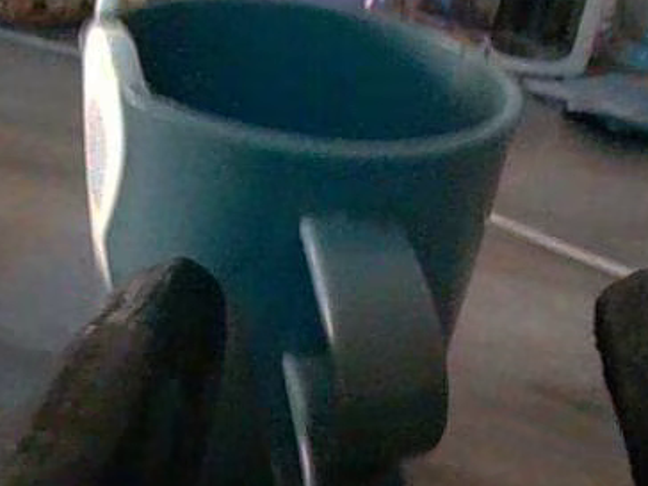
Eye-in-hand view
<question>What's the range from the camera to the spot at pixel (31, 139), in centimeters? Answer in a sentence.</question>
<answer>The estimated depth of the spot at pixel (31, 139) from the camera is 29.2 cm.</answer>
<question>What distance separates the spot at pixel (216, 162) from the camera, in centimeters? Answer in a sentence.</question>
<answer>Looking through the camera, the spot at pixel (216, 162) is about 10.5 cm away.</answer>
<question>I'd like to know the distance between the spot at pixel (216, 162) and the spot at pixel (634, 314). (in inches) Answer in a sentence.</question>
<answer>The distance separating the spot at pixel (216, 162) and the spot at pixel (634, 314) is roughly 2.4 in.</answer>
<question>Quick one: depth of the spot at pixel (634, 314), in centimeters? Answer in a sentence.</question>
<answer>The range from the camera to the spot at pixel (634, 314) is 8.9 cm.</answer>
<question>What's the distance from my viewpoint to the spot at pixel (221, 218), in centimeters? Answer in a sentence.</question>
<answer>The spot at pixel (221, 218) appears at a camera distance of 10.9 cm.</answer>
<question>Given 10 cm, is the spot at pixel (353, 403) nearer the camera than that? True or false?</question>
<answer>true</answer>
